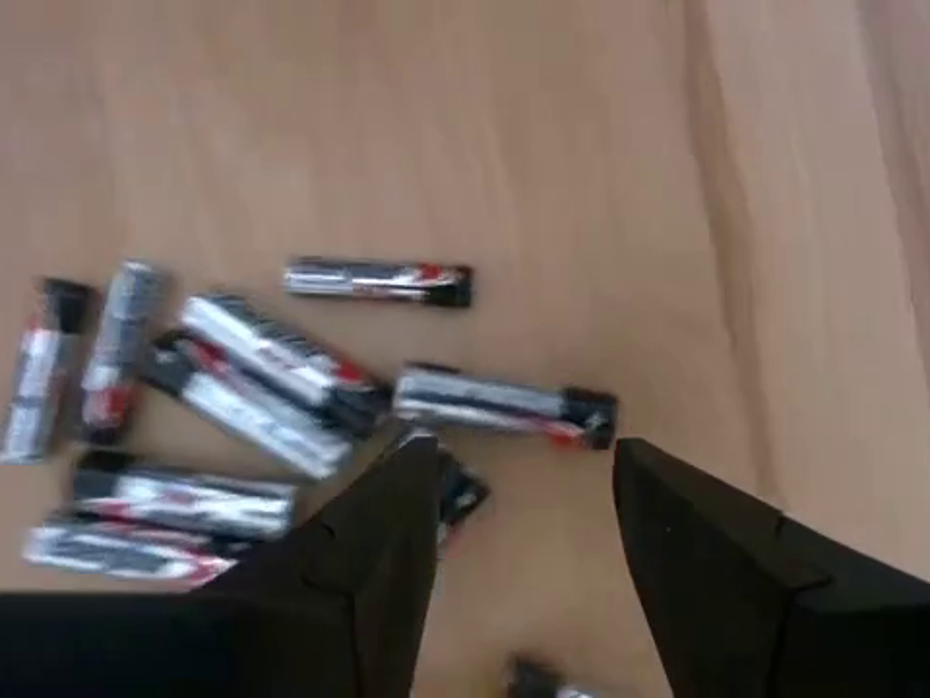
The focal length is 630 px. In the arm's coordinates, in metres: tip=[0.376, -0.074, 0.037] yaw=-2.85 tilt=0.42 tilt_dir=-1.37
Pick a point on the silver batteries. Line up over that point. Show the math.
Silver batteries: pixel (227, 396)
Going straight down, the gripper lands at: (519, 448)
Error right in the picture ≈ -0.065 m
Error up in the picture ≈ 0.012 m
Picture right, in the arm's axes = (cos(yaw), sin(yaw)) = (cos(-2.85), sin(-2.85)) = (-0.958, -0.287)
Picture up, in the arm's axes = (-sin(yaw), cos(yaw)) = (0.287, -0.958)
Move = error right × picture right + error up × picture up = -0.065 × (-0.958, -0.287) + 0.012 × (0.287, -0.958) = (0.066, 0.007) m
Target = tip + move = (0.376, -0.074) + (0.066, 0.007) = (0.442, -0.067) m
Length of the move = √(0.066² + 0.007²) = 0.066 m
Already lined up (within 0.02 m)? 0.066 ≥ 0.02, so no
